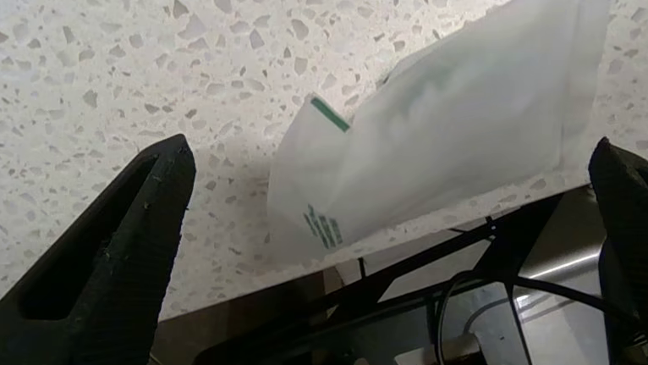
Prompt: What's the length of the vector from pixel (89, 139) to pixel (274, 332), in centimetres?
Response: 23 cm.

Prompt: Check if pixel (542, 319) is closer to camera than pixel (100, 87).
Response: Nope.

Prompt: Depth of pixel (89, 139) from the viewer, in centimetres?
Response: 15 cm.

Prompt: depth check: pixel (274, 332) vs pixel (108, 129), which is farther
Response: Pixel (274, 332).

Prompt: Check if pixel (646, 196) is closer to camera than pixel (483, 300).
Response: Yep.

